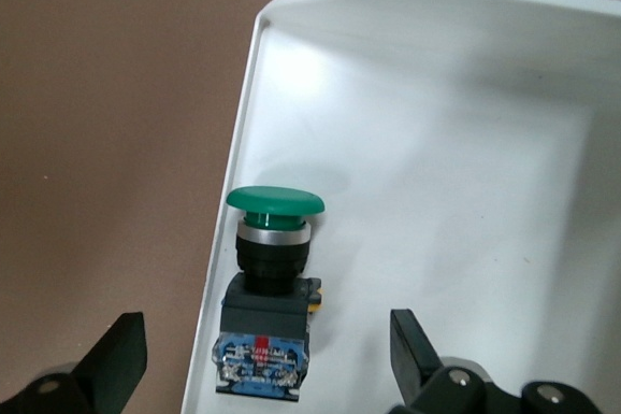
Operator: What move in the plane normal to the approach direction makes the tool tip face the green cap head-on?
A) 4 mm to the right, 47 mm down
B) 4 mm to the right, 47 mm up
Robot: B)
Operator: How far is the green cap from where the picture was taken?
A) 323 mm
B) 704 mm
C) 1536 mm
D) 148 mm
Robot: D)
